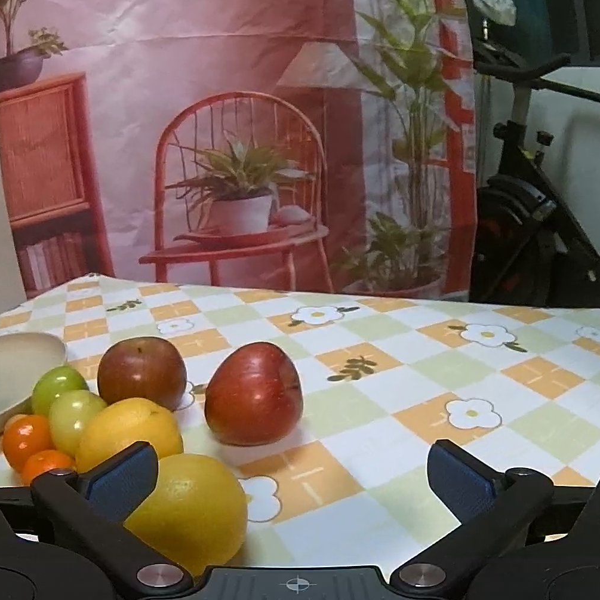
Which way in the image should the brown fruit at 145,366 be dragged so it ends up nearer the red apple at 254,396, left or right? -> right
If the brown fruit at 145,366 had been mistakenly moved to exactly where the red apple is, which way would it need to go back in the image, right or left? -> left
